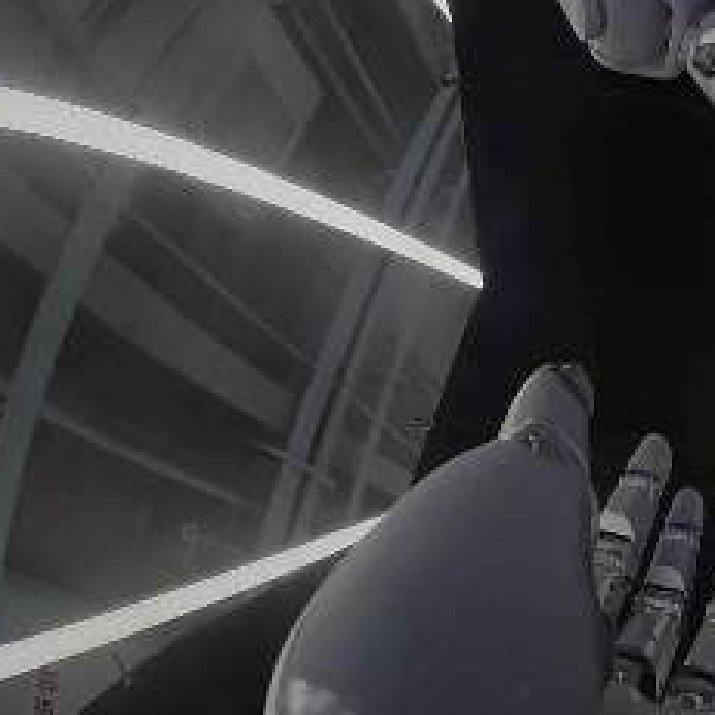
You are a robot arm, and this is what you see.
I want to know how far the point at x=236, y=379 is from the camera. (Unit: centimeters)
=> Around 229.7 centimeters.
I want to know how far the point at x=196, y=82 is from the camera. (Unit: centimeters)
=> Around 217.8 centimeters.
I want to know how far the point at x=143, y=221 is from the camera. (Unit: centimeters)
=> Around 207.0 centimeters.
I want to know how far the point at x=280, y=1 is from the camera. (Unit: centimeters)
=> Around 233.4 centimeters.
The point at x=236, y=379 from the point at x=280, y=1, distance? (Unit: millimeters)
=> About 1794 millimeters, straight-line.
